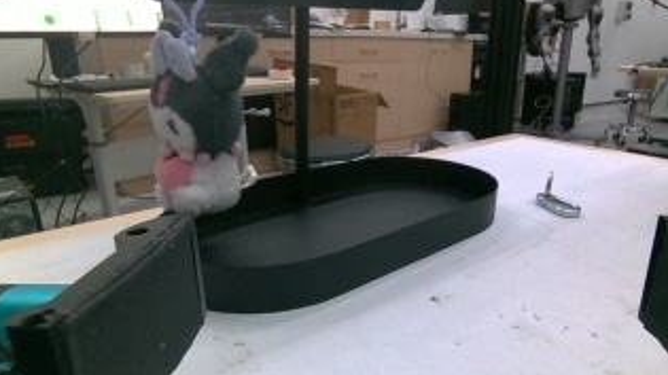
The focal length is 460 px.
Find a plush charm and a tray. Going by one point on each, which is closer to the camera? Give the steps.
Plush charm: pixel (196, 92), depth ≈ 28.7 cm
Tray: pixel (310, 238), depth ≈ 36.2 cm
Depths: 28.7 < 36.2
Answer: plush charm
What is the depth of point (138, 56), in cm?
176.4
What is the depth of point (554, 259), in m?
0.331
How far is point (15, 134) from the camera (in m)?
2.237
